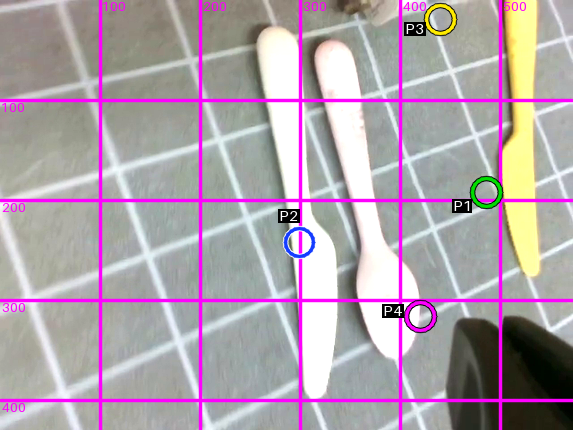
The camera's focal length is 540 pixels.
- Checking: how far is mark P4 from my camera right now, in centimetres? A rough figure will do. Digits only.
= 28
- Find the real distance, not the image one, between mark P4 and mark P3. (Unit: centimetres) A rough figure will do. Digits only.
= 18
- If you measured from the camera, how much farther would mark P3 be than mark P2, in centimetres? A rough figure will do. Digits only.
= 6
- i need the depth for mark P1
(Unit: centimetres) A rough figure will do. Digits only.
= 31
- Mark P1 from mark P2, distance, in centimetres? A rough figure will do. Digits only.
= 12
